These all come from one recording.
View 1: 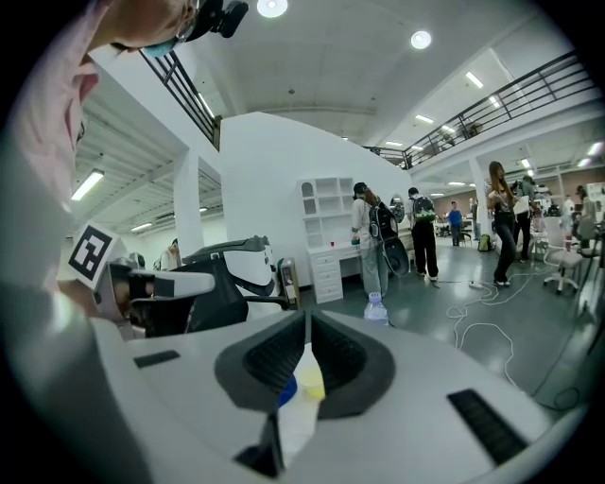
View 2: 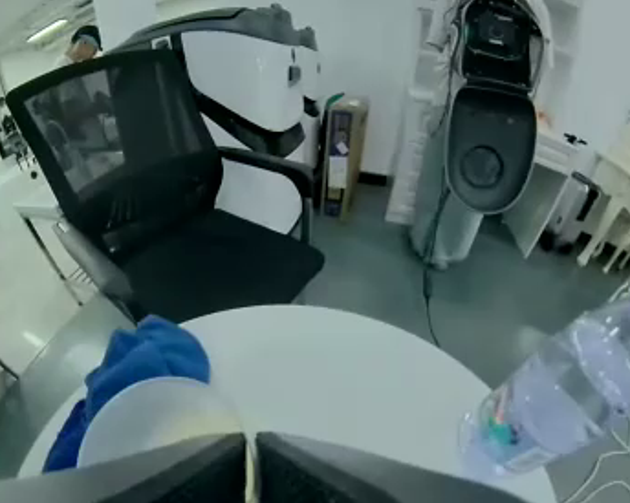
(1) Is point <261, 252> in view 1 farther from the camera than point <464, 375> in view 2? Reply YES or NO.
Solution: YES.
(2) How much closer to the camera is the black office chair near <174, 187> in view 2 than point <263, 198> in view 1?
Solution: 1.48 m.
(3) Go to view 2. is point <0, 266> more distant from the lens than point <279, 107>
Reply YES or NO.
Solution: YES.
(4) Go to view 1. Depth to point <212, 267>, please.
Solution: 0.84 m.
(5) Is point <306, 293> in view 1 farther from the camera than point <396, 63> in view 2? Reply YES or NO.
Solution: YES.
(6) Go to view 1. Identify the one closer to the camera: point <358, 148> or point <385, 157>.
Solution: Point <358, 148>.
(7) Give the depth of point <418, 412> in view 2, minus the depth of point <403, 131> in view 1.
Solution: -4.71 m.
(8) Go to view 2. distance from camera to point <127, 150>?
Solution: 0.58 m.
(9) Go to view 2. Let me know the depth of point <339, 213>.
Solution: 1.70 m.
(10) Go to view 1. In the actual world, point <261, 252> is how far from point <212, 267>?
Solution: 0.42 m.
